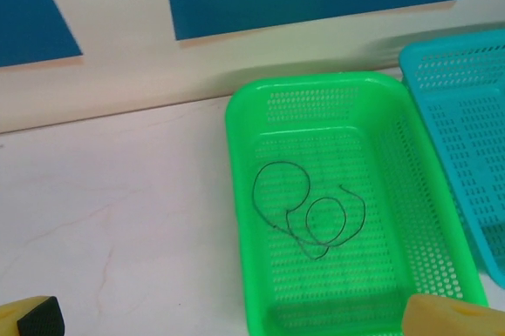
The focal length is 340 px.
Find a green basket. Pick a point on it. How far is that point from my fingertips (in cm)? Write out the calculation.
Where the fingertips would meet: pixel (232, 312), depth ≈ 9.4 cm
Green basket: pixel (244, 194), depth ≈ 41.7 cm
Forward = object depth - fingertip depth = 41.7 - 9.4 = 32.3 cm
Right of the fingertips ≈ 2.1 cm
Down from the fingertips ≈ -2.3 cm
Total distance = √(forward² + right² + down²) = √(32.3² + 2.1² + (-2.3)²) = 32.4 cm
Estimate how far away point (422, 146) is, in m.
0.438
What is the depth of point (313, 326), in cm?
44.7
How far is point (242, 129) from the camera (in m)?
0.476
